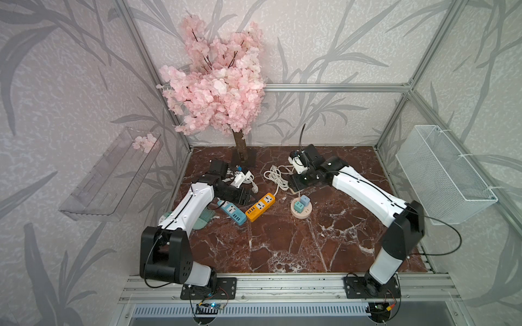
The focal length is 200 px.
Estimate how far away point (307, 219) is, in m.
0.929
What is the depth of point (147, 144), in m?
0.785
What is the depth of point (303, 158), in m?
0.658
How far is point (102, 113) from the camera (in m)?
0.665
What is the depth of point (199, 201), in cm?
53.9
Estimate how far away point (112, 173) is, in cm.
70.4
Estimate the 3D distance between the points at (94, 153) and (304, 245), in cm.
82.7
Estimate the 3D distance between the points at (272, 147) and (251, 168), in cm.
18.6
